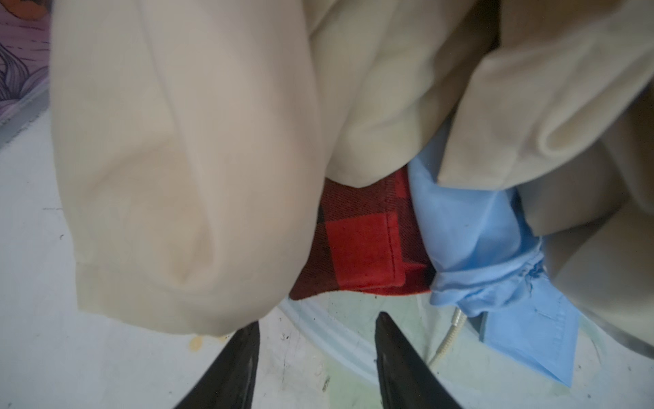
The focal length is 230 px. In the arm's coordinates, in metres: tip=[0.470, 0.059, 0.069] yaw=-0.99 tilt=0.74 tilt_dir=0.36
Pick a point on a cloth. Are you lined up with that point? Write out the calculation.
Cloth: pixel (369, 256)
Spot straight below the gripper: (300, 305)
Offset right in the picture ≈ 0.026 m
Offset up in the picture ≈ 0.027 m
Picture right, in the arm's axes = (cos(yaw), sin(yaw)) = (cos(-0.99), sin(-0.99)) = (0.549, -0.836)
Picture up, in the arm's axes = (-sin(yaw), cos(yaw)) = (0.836, 0.549)
Move = offset right × picture right + offset up × picture up = 0.026 × (0.549, -0.836) + 0.027 × (0.836, 0.549) = (0.037, -0.007) m
Target = tip + move = (0.470, 0.059) + (0.037, -0.007) = (0.507, 0.052) m
Length of the move = √(0.037² + (-0.007)²) = 0.038 m
Lined up (within 0.02 m)? 0.038 ≥ 0.02, so no
